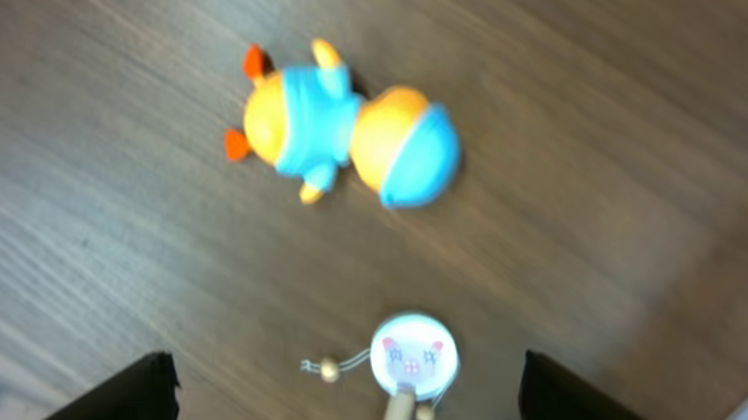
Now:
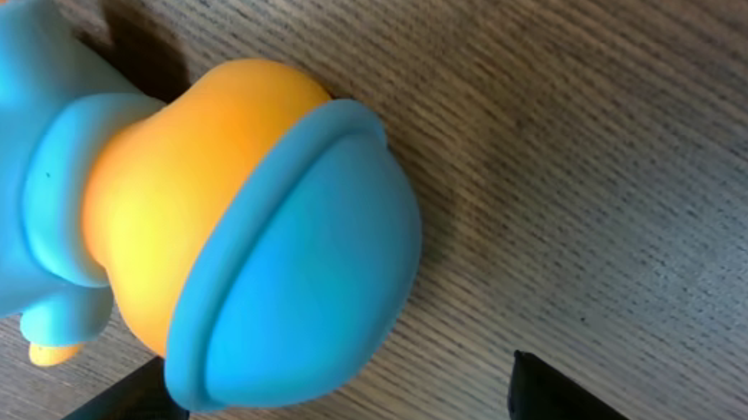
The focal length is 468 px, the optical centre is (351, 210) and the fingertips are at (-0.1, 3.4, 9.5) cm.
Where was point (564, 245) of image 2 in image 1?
[510, 175]
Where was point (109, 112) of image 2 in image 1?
[360, 102]
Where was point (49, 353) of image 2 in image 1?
[314, 193]
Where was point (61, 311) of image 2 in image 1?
[327, 173]
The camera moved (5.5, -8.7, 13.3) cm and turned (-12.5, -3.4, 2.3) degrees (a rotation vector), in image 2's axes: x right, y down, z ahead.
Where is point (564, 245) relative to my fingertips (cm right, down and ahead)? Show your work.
Match in image 1: (510, 175)
Lens distortion: small
With the camera's turn undone = (510, 175) rotated by (12.5, 3.4, -2.3) degrees = (546, 59)
Disparity in y = 59 − 245 = -186 px
Pixels from centre = 59 − 210 = -151 px
Depth = (focal length × move down − pixels from centre × move ahead) / disparity = (468 × (-8.7) − (-151) × 13.3) / (-186) = (-4071.6 − (-2008.3)) / (-186) = -2063.3 / (-186) = 11.1 cm
Right of the camera = (x − centre x) × depth / focal length = (564 − 351) × 11.1 / 468 = 5.1 cm
Down from the camera = (y − centre y) × depth / focal length = (245 − 210) × 11.1 / 468 = 0.8 cm
Offset = (right, down, depth) − fingertips = (5.1, 0.8, 11.1) − (-0.1, 3.4, 9.5) = (5.2, -2.6, 1.6) cm
If I closed now, would that point be between the fingertips? no
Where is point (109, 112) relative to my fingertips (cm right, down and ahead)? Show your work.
Match in image 1: (360, 102)
Lens distortion: small
With the camera's turn undone = (360, 102) rotated by (12.5, 3.4, -2.3) degrees = (383, -15)
Disparity in x = 383 − 109 = 274 px
Pixels from centre = 383 − 351 = 32 px
Depth = (focal length × move right − pixels from centre × move ahead) / disparity = (468 × 5.5 − 32 × 13.3) / 274 = (2574 − 425.6) / 274 = 2148.4 / 274 = 7.8 cm
Right of the camera = (x − centre x) × depth / focal length = (109 − 351) × 7.8 / 468 = -4.0 cm
Down from the camera = (y − centre y) × depth / focal length = (112 − 210) × 7.8 / 468 = -1.6 cm
Offset = (right, down, depth) − fingertips = (-4.0, -1.6, 7.8) − (-0.1, 3.4, 9.5) = (-3.9, -5.0, -1.7) cm
If I closed now, would that point be between the fingertips? no
